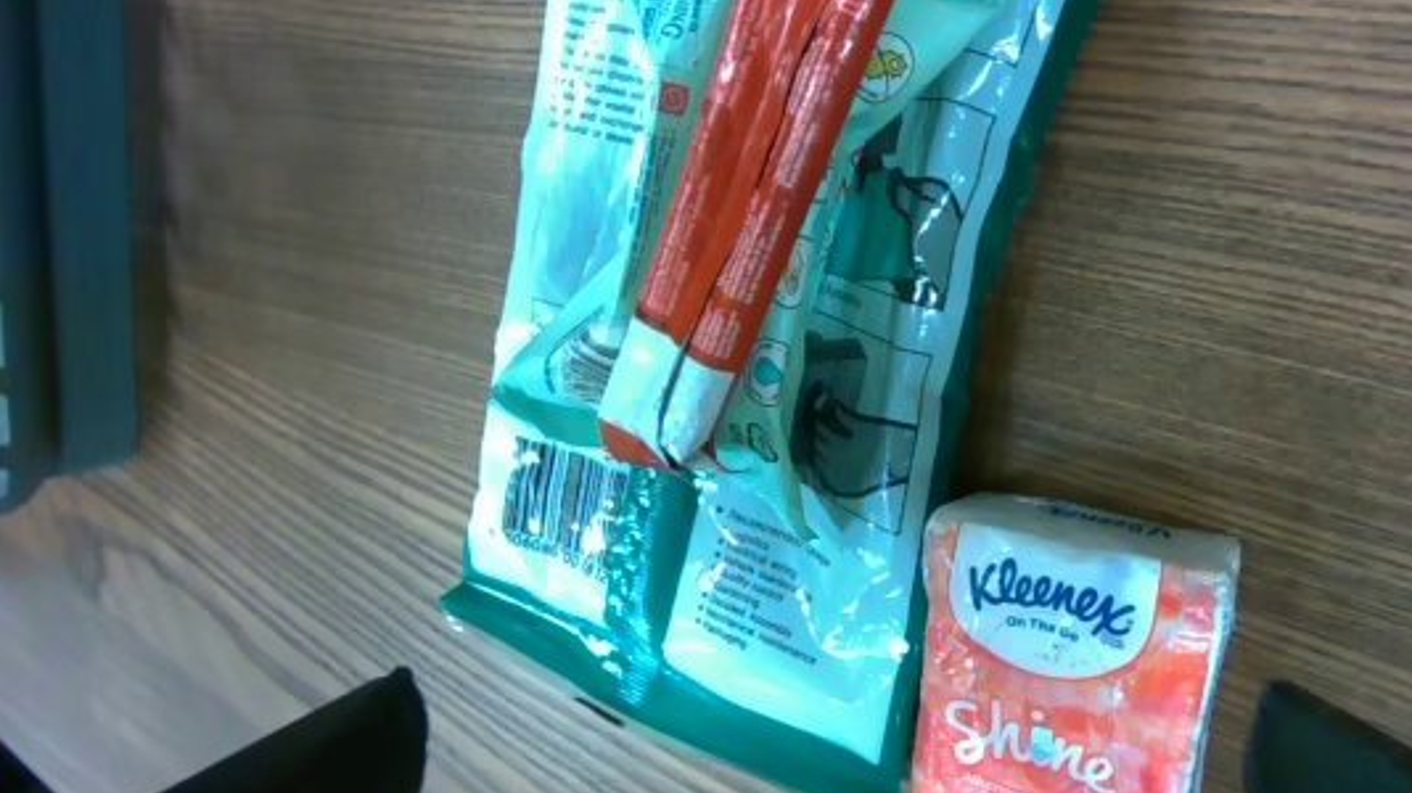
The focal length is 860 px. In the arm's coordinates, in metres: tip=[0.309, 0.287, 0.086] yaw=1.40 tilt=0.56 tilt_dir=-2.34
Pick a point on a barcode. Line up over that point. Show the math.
Barcode: at (564, 487)
Where the gripper would land: (1010, 561)
Error right in the picture ≈ -0.124 m
Error up in the picture ≈ -0.003 m
Picture right, in the arm's axes = (cos(yaw), sin(yaw)) = (cos(1.40), sin(1.40)) = (0.170, 0.985)
Picture up, in the arm's axes = (-sin(yaw), cos(yaw)) = (-0.985, 0.170)
Move = error right · picture right + error up · picture up = -0.124 · (0.170, 0.985) + (-0.003) · (-0.985, 0.170) = (-0.018, -0.123) m
Target = tip + move = (0.309, 0.287) + (-0.018, -0.123) = (0.291, 0.164) m
Distance to move = √((-0.018)² + (-0.123)²) = 0.124 m
Lined up already (within 0.02 m)? 0.124 ≥ 0.02, so no
